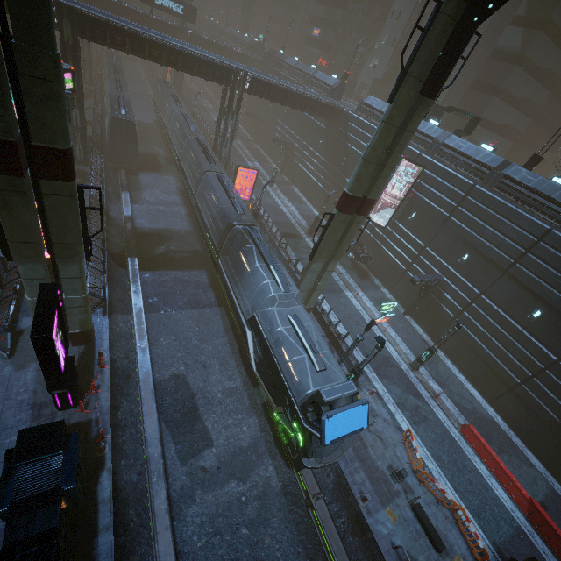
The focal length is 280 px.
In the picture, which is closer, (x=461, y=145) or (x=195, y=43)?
(x=461, y=145)

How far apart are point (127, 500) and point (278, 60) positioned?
57458 mm

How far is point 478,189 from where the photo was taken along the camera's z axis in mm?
21500

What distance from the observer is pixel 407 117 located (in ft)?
43.7

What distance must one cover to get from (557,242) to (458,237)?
6.19 m

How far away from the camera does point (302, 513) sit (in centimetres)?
1335

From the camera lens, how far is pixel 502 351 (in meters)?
20.5

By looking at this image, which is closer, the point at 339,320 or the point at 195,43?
the point at 339,320

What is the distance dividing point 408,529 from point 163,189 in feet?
112

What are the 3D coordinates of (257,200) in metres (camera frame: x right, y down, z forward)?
(-2.68, -9.24, 32.31)

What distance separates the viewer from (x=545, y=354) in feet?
60.6

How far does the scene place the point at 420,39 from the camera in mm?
11023

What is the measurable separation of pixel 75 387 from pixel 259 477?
9.45m

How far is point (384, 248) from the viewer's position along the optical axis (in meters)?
29.1

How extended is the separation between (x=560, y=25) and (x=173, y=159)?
145 feet

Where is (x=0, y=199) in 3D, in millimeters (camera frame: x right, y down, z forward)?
(-8892, -2574, 8906)

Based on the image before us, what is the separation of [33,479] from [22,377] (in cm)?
682

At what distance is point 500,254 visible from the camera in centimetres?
2039

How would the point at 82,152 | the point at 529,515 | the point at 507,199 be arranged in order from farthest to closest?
the point at 82,152 → the point at 507,199 → the point at 529,515

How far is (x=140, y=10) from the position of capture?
137ft

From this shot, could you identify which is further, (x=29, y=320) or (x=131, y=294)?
(x=131, y=294)

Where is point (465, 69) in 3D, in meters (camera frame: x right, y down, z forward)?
(21.50, -24.57, 32.69)

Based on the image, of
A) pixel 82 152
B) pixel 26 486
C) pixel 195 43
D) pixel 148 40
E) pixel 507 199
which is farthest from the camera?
pixel 195 43
